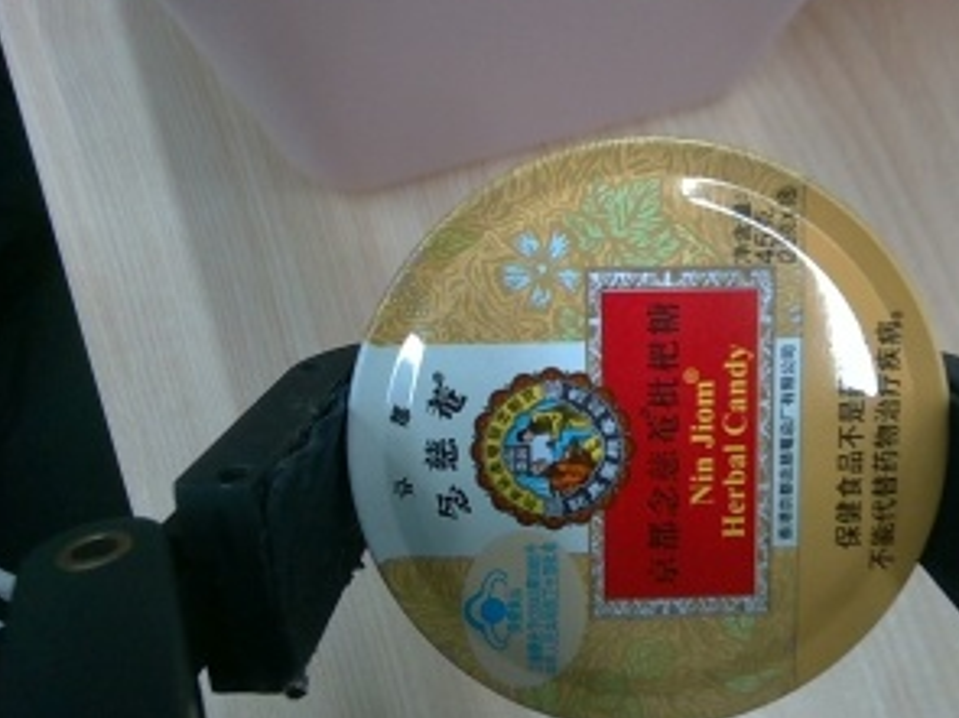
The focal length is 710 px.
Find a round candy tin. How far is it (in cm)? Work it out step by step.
Location: (645, 417)
Edge pixels: (349, 433), (944, 433)
Size in pixels = 944 - 349 = 595 px
Physical size: about 6.8 cm
Distance from the camera = focal length * physical size / size in pixels = 710 * 6.8 / 595 = 8.1 cm
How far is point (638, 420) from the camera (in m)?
0.079
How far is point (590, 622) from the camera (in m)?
0.081
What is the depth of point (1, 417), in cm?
27.0
